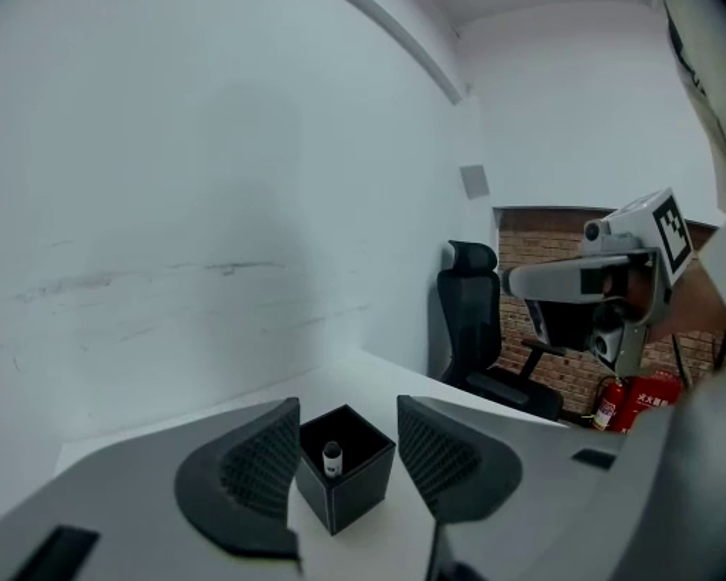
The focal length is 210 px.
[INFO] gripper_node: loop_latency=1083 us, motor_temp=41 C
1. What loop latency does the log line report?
The log line reports a loop latency of 1083 us.
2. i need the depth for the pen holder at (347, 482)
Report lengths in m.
0.146
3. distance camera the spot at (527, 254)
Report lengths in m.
1.267
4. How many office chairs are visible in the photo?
One office chair.
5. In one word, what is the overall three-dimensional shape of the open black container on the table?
Cube
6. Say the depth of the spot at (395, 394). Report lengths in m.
0.450
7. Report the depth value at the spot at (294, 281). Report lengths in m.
0.474
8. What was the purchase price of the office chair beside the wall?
Cannot be determined from the photo.
